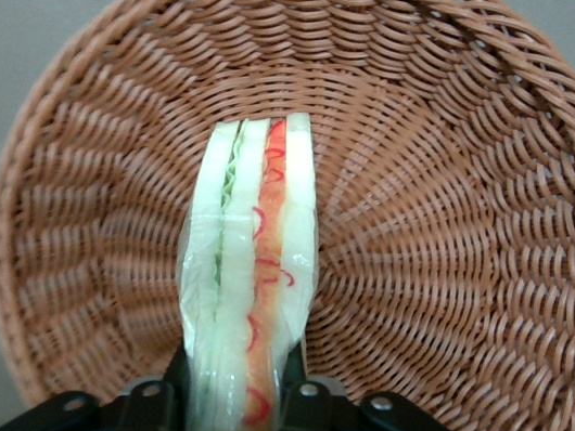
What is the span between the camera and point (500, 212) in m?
0.219

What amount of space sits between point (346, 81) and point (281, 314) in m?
0.132

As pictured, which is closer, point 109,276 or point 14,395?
point 109,276

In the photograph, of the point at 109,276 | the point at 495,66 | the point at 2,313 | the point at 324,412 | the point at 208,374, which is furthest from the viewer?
the point at 109,276

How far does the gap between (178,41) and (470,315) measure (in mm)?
204

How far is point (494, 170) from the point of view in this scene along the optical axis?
0.213 m

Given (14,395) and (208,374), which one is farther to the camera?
(14,395)

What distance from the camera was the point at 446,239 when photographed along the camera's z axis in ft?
0.728

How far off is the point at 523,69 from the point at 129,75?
0.573 ft

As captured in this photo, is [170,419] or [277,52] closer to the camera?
[170,419]

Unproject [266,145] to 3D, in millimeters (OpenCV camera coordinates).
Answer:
(-9, -28, 170)

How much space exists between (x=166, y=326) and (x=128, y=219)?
65 millimetres

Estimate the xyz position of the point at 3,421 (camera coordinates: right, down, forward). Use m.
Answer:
(-0.189, 0.138, 0.271)

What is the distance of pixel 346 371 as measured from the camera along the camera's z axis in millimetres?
236

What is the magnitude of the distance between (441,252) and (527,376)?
7.0 centimetres

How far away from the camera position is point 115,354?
0.239m

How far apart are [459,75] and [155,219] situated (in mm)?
169

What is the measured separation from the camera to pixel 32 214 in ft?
0.676

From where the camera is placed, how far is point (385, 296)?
22.8 cm

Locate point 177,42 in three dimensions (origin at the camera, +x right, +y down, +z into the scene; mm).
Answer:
(-53, -83, 200)

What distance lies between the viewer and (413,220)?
22.1 cm

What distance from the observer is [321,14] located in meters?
0.195

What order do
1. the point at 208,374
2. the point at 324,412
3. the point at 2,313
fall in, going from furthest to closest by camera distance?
the point at 2,313, the point at 208,374, the point at 324,412
